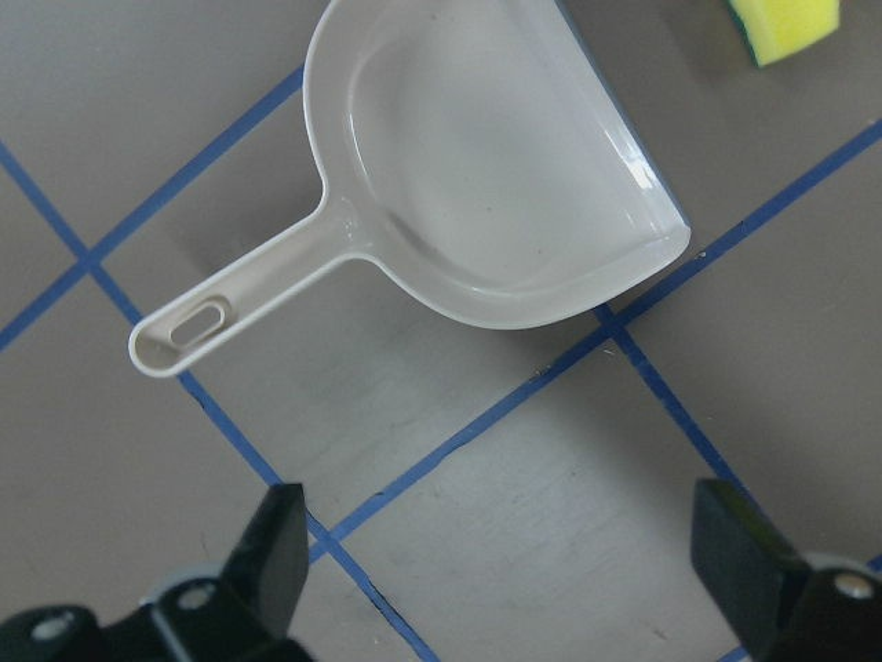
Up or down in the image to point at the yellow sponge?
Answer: Up.
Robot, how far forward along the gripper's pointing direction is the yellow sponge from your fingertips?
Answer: 23.0 cm.
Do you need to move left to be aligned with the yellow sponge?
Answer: No
